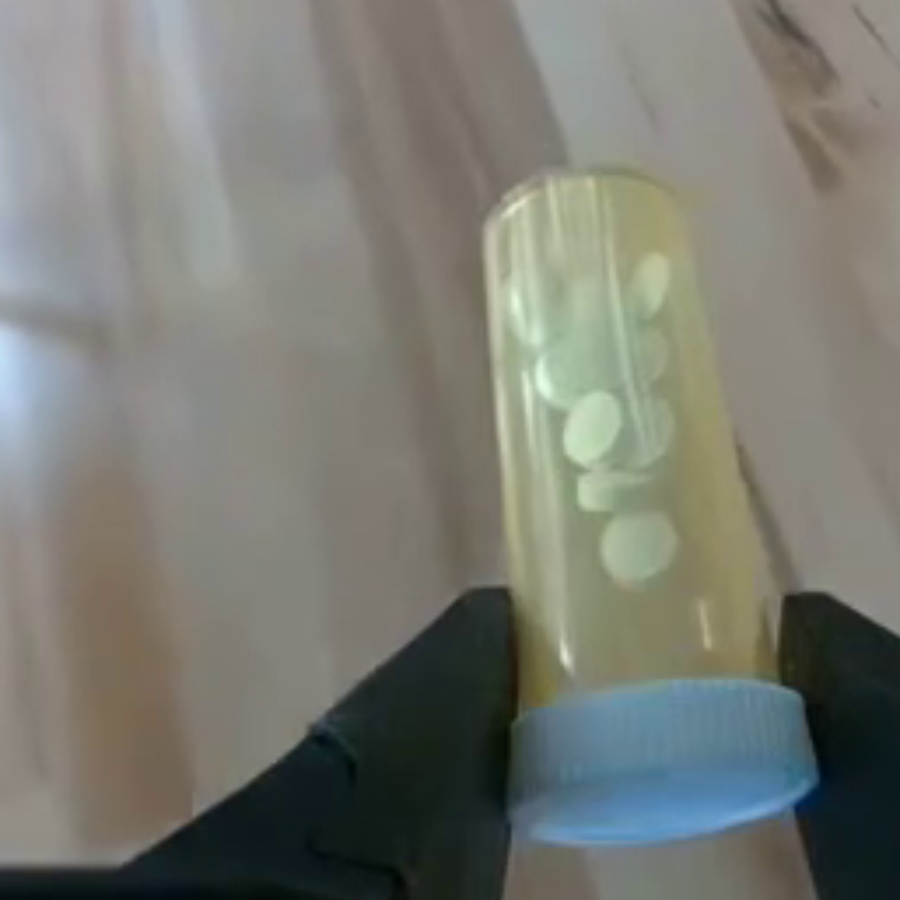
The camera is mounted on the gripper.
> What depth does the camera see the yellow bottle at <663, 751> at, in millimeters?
About 85 mm
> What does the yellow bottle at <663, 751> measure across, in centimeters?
About 2.3 cm
